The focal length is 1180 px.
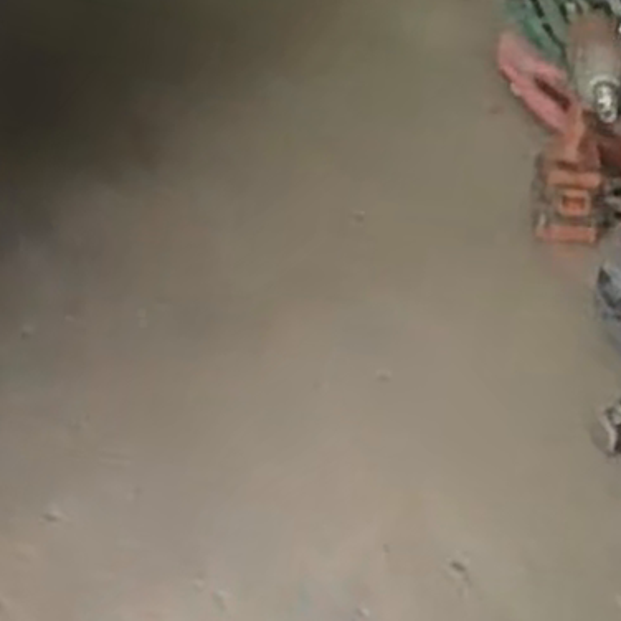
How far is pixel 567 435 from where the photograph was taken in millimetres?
1136

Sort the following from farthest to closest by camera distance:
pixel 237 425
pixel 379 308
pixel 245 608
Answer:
pixel 379 308, pixel 237 425, pixel 245 608

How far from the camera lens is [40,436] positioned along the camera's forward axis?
3.650ft

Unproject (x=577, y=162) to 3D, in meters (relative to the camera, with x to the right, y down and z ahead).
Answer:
(0.298, -0.165, 1.303)

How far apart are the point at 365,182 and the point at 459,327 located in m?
0.244

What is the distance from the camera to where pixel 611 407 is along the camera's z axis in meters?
1.127

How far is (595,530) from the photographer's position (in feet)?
3.467

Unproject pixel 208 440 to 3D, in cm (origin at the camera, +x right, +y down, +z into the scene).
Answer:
(-9.3, 11.9, 110.3)

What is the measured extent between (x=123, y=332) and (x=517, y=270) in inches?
16.91

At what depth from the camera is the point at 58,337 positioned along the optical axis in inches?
46.88

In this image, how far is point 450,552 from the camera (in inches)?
41.19

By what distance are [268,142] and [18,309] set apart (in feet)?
1.241

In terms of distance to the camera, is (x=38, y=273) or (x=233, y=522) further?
(x=38, y=273)

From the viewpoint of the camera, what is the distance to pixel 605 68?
1.145 metres

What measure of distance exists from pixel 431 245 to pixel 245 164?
0.244 meters

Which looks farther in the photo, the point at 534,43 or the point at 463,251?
the point at 534,43

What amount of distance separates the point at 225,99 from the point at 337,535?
638mm

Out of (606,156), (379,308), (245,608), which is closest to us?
(245,608)

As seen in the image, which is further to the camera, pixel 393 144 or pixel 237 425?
pixel 393 144

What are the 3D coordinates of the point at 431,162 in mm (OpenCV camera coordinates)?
(146, -178, 1410)

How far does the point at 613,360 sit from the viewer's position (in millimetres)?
1202

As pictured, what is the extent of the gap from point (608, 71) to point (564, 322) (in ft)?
0.881

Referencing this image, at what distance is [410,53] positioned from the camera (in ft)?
5.225
